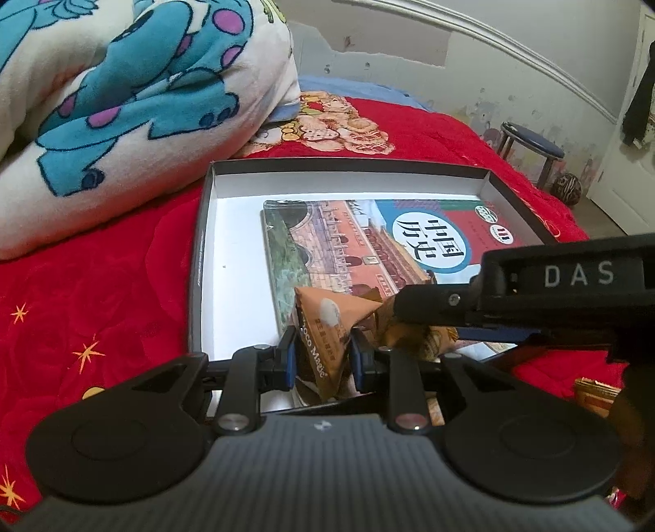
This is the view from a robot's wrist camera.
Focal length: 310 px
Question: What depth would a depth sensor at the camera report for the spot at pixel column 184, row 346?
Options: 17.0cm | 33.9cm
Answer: 17.0cm

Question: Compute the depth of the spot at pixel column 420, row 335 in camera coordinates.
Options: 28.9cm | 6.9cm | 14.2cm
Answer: 14.2cm

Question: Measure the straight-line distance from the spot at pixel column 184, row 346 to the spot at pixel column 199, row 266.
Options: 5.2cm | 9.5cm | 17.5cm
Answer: 5.2cm

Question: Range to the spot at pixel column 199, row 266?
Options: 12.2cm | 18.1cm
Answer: 18.1cm

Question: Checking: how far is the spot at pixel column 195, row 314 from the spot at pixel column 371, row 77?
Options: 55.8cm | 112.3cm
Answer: 112.3cm

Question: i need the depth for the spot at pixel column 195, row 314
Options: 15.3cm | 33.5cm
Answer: 15.3cm

